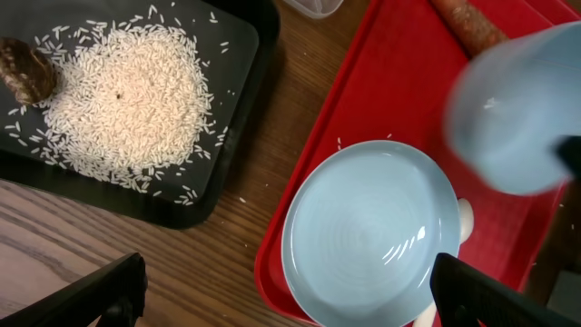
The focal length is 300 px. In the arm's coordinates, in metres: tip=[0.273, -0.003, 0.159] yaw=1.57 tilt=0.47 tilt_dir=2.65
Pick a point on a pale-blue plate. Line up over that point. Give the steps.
Pale-blue plate: at (372, 222)
Where the gripper would land: (244, 193)
Gap right in the picture: about 0.126 m
Gap up in the picture: about -0.032 m
Picture right, in the arm's axes = (cos(yaw), sin(yaw)) = (cos(1.57), sin(1.57)) = (0.001, 1.000)
Picture up, in the arm's axes = (-sin(yaw), cos(yaw)) = (-1.000, 0.001)
Move = gap right * picture right + gap up * picture up = 0.126 * (0.001, 1.000) + (-0.032) * (-1.000, 0.001) = (0.032, 0.126) m
Goal = tip + move = (0.273, -0.003) + (0.032, 0.126) = (0.305, 0.123) m
Distance to move = sqrt(0.032^2 + 0.126^2) = 0.130 m
Lined up before the move (within 0.02 m)? 0.130 >= 0.02, so no
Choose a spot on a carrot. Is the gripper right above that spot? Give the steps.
Carrot: at (477, 32)
Where the gripper would land: (244, 193)
Gap right in the picture: about 0.218 m
Gap up in the picture: about 0.154 m
Picture right, in the arm's axes = (cos(yaw), sin(yaw)) = (cos(1.57), sin(1.57)) = (0.001, 1.000)
Picture up, in the arm's axes = (-sin(yaw), cos(yaw)) = (-1.000, 0.001)
Move = gap right * picture right + gap up * picture up = 0.218 * (0.001, 1.000) + 0.154 * (-1.000, 0.001) = (-0.154, 0.218) m
Goal = tip + move = (0.273, -0.003) + (-0.154, 0.218) = (0.119, 0.215) m
Distance to move = sqrt((-0.154)^2 + 0.218^2) = 0.267 m
Lined up (within 0.02 m)? 0.267 >= 0.02, so no
